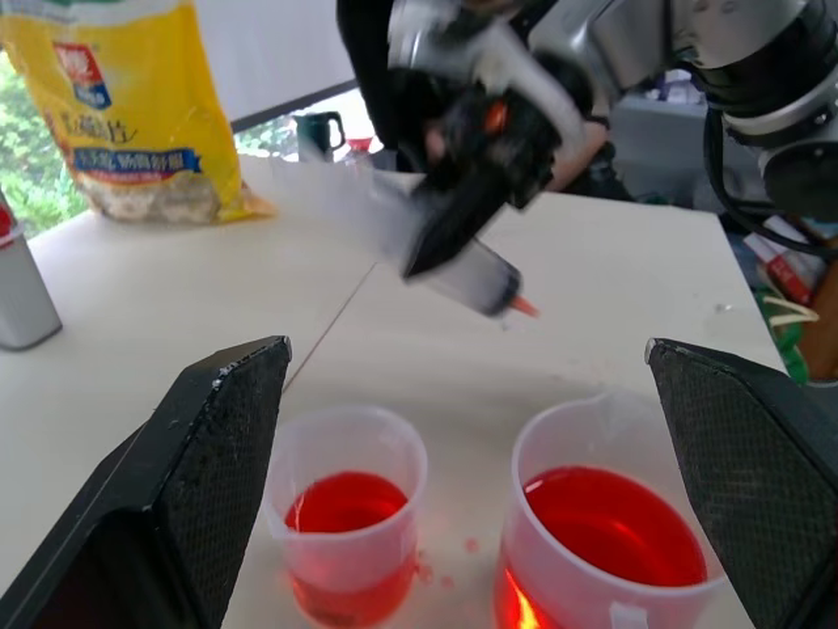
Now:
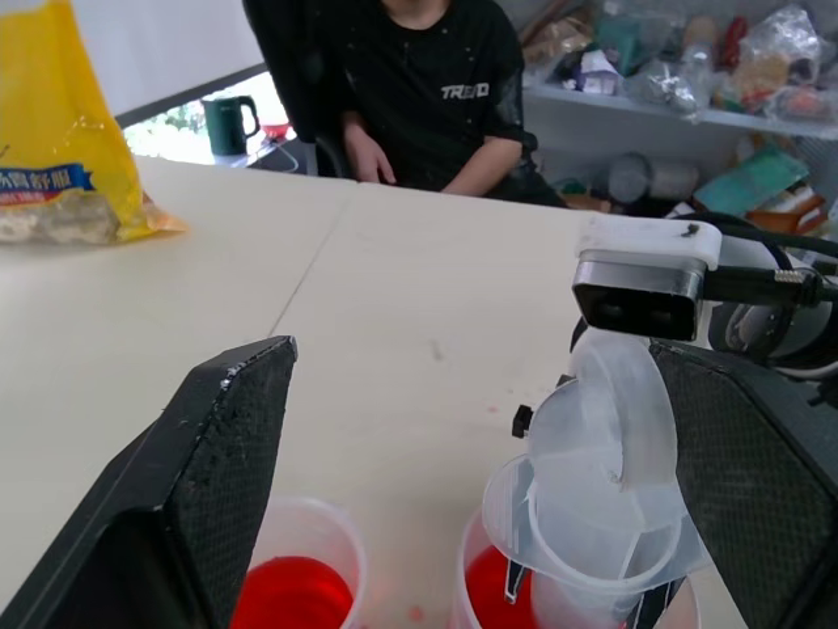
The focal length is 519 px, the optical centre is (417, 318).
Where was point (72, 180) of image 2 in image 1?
[185, 163]
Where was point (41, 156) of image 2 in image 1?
[161, 141]
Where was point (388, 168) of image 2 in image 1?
hidden
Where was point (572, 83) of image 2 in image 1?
[656, 93]
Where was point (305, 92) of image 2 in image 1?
[390, 100]
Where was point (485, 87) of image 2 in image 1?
hidden
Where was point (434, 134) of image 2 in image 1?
hidden
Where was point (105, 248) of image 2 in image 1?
[207, 227]
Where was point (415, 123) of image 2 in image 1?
hidden
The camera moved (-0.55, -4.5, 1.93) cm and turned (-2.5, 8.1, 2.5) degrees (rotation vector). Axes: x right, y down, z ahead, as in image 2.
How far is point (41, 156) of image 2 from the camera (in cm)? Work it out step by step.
Match in image 1: (161, 141)
Lens distortion: small
Without the rotation = (161, 141) rotated by (2.5, -8.1, -2.5) degrees = (48, 113)
Shift in y = 113 - 156 = -43 px
Pixels from centre = 113 - 318 = -205 px
Depth = (focal length · move down - pixels from centre · move ahead) / shift = (519 · (-4.5) - (-205) · 1.93) / (-43) = (-2335.5 - (-395.65)) / (-43) = -1939.85 / (-43) = 45.1 cm
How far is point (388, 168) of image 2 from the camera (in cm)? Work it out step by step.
Match in image 1: hidden, so can't triangulate
Depth ≈ 101.7 cm
